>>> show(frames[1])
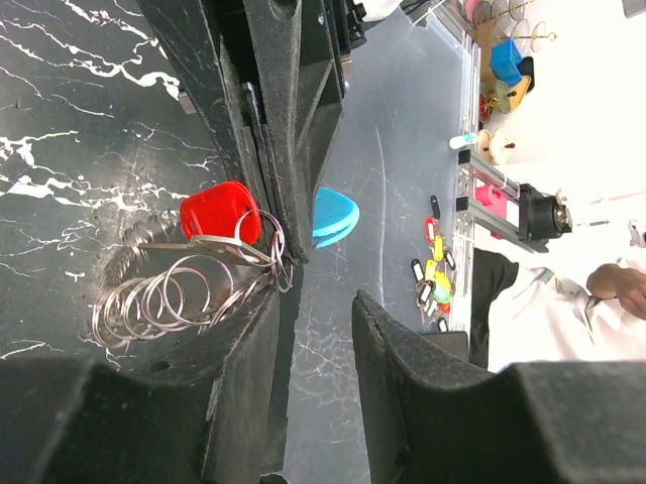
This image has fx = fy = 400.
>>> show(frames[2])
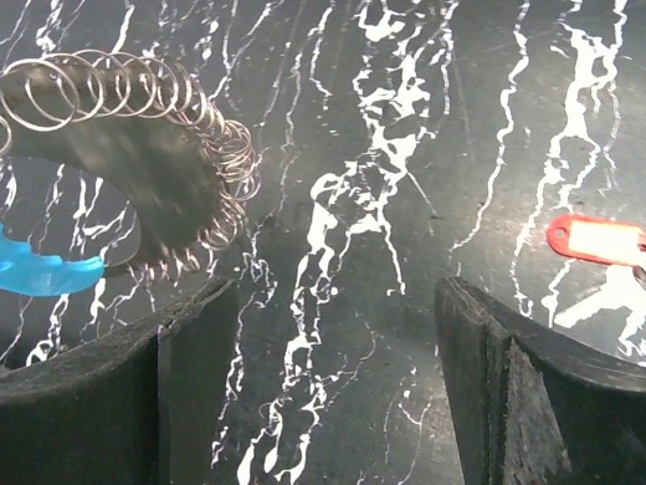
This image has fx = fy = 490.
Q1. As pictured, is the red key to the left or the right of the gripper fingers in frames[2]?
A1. right

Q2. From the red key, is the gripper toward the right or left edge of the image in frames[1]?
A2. right

